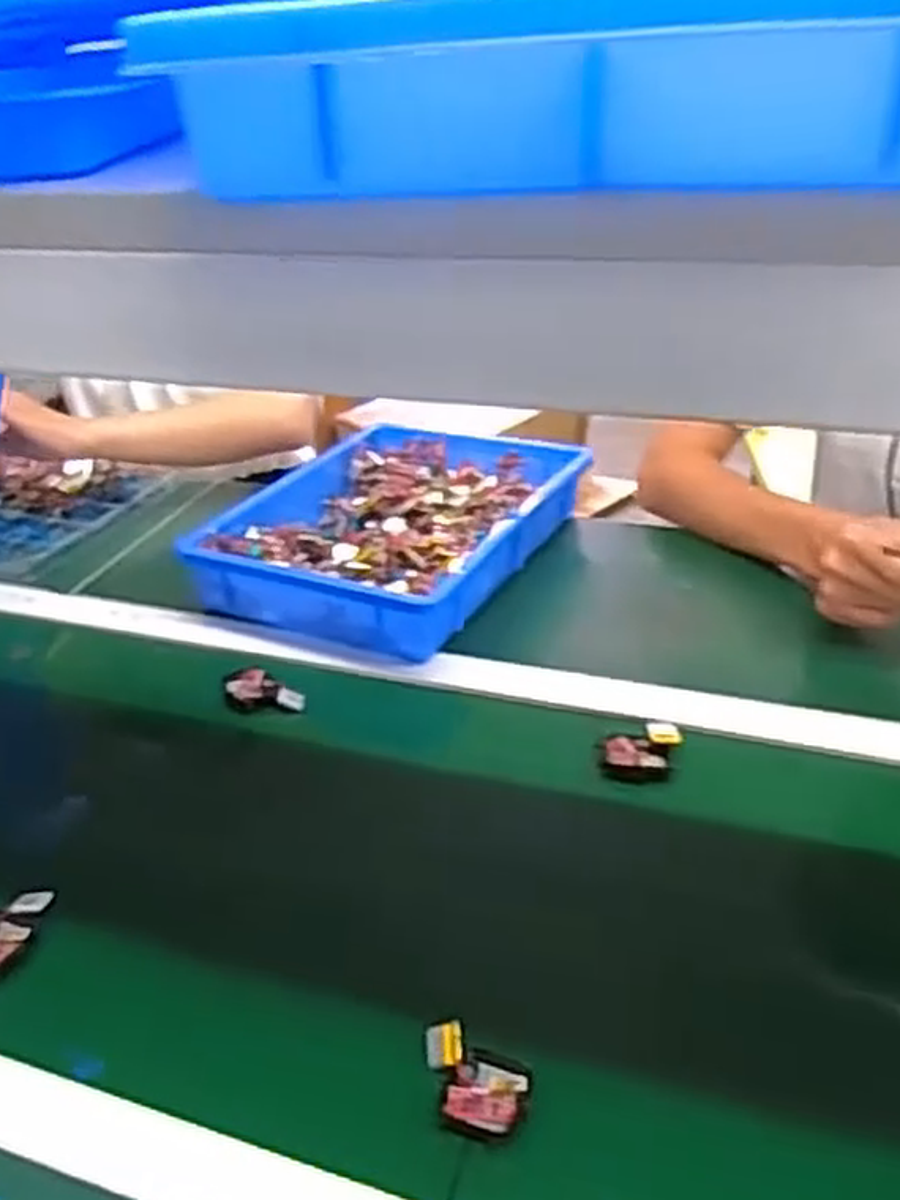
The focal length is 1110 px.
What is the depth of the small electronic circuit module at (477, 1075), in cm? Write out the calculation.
Opposite edges: (462, 1022), (462, 1135)
Physical size: about 5.4 cm
Size in the image = 1135 - 1022 = 113 px
Distance from the camera = focal length * physical size / size in the image = 1110 * 5.4 / 113 = 53.0 cm
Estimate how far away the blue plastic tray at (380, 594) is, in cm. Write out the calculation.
Opposite edges: (176, 553), (590, 456)
Physical size: about 40.1 cm
Size in the image = sqrt((590 - 176)^2 + (553 - 456)^2) = 425 px
Distance from the camera = focal length * physical size / size in the image = 1110 * 40.1 / 425 = 104.7 cm
